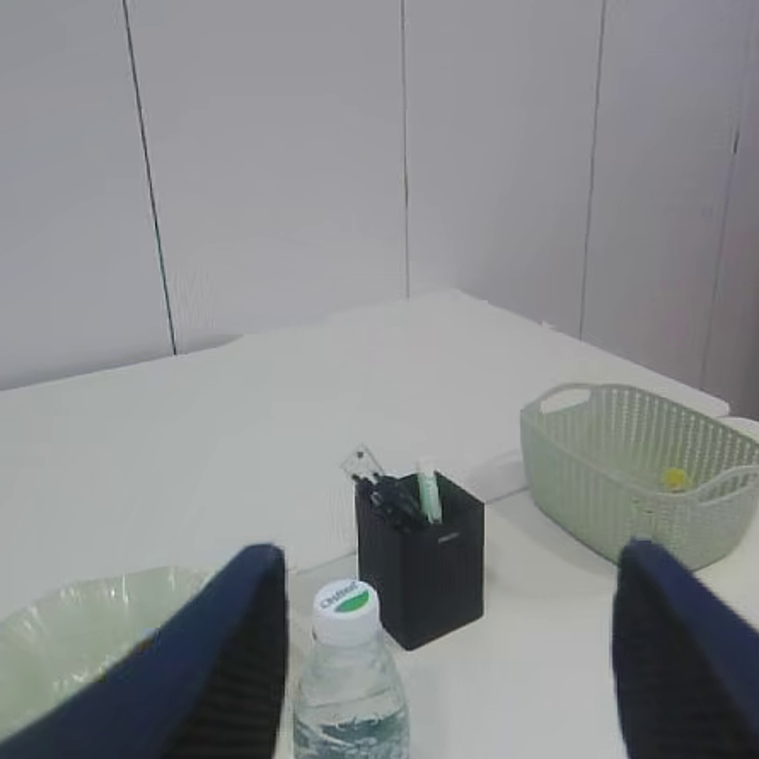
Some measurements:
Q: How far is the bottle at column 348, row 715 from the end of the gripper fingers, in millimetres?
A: ~323 millimetres
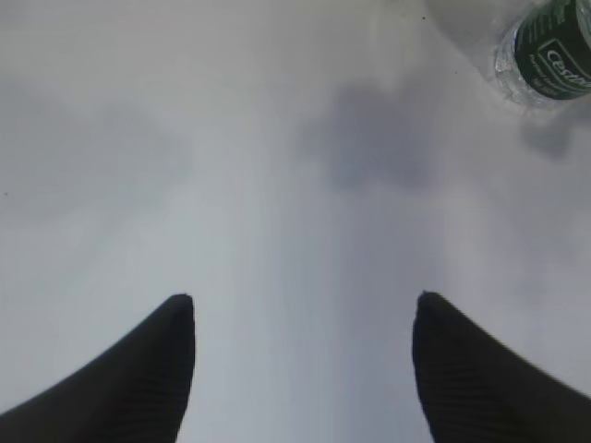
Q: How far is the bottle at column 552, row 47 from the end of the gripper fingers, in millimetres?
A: ~212 millimetres
